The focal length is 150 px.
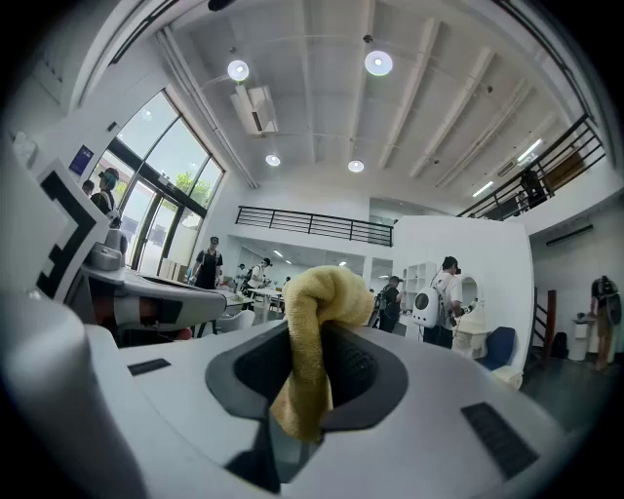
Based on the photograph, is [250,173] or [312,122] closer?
[312,122]

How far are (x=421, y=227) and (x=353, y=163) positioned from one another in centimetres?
286.6

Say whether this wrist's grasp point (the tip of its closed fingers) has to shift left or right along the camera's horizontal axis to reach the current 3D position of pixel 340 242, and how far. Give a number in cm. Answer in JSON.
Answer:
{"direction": "right", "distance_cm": 103.7}

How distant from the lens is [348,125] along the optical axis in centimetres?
395.4

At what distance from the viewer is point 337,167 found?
18.863 ft

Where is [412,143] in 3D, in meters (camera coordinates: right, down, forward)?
(3.571, -3.622, 3.889)

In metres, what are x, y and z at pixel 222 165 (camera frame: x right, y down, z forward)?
(-3.183, -2.986, 4.475)

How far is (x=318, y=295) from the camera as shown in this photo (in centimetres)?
9.2

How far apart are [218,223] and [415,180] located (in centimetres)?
808.3

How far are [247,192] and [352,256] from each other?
514.1 centimetres

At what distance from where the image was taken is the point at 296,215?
5.454m

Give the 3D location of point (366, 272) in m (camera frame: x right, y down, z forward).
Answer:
(1.818, 0.822, 4.611)

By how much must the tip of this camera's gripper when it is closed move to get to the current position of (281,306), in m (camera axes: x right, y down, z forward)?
(-0.995, 1.977, 4.683)

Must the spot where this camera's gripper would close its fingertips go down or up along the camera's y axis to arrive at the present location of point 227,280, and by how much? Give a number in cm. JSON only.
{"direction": "down", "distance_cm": 130.6}

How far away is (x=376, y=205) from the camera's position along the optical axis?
5.701 metres

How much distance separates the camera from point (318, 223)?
5310 millimetres

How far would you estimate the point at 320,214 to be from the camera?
531.2 centimetres

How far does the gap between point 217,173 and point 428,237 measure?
680.0 cm

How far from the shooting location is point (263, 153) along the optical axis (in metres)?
5.262

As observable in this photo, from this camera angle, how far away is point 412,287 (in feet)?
9.632

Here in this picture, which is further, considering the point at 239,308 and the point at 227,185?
the point at 227,185

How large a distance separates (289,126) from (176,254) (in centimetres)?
545.4

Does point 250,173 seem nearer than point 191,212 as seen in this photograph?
No

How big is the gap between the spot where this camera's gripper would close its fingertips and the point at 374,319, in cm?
346.4

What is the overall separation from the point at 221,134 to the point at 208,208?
2462 mm
